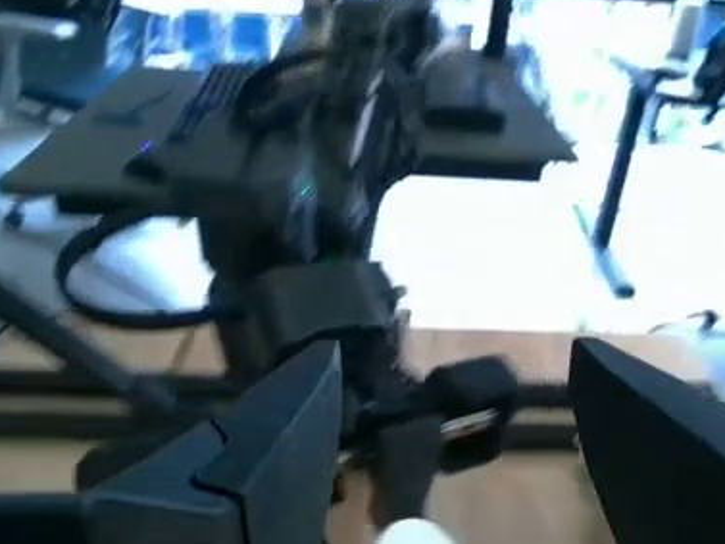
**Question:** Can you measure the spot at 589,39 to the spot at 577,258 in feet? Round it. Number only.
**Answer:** 5

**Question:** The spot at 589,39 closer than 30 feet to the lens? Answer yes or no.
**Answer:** Yes

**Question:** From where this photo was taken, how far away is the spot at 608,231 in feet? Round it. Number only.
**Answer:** 9

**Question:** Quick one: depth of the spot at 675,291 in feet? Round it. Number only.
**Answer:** 8

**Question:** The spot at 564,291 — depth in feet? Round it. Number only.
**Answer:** 8

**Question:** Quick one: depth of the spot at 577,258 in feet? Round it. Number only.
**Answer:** 8

